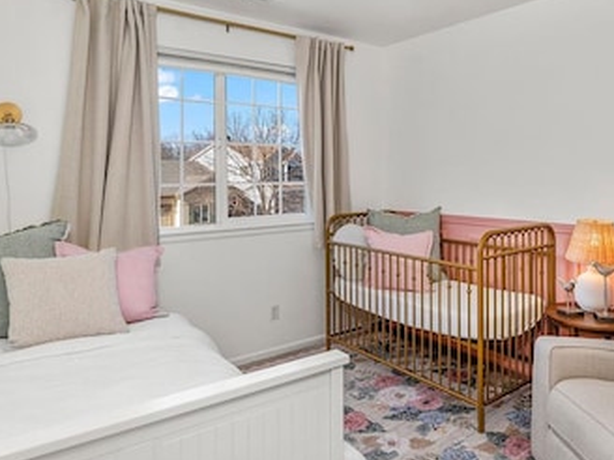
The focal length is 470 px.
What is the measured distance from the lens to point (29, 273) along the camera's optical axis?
216 cm

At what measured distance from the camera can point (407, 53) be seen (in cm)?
375

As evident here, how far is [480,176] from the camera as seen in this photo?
327cm

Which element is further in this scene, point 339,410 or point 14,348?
point 14,348

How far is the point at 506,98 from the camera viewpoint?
9.96 feet

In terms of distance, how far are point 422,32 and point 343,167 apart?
4.10ft

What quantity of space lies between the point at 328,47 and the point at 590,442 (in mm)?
3008

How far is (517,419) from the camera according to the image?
254 cm

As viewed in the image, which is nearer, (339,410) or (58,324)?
(339,410)

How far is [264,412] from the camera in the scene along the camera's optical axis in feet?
3.92

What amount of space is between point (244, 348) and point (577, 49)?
2.94 metres

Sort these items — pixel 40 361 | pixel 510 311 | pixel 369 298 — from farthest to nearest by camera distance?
1. pixel 369 298
2. pixel 510 311
3. pixel 40 361

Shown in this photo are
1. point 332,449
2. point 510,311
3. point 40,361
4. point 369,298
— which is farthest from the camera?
point 369,298

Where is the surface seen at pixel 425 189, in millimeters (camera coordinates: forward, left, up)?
(3702, -975, 337)

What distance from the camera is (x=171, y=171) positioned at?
10.6ft

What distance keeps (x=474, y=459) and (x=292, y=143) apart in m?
2.46

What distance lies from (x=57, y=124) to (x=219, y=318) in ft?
5.11

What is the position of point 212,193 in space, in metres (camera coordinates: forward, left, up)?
(3.40, 0.64, 0.28)

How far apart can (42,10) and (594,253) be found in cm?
326

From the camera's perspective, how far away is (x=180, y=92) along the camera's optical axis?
10.5ft

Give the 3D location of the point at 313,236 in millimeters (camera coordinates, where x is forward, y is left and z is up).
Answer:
(3693, -74, -31)

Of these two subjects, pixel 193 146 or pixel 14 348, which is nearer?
pixel 14 348

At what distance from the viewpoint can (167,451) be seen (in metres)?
1.08
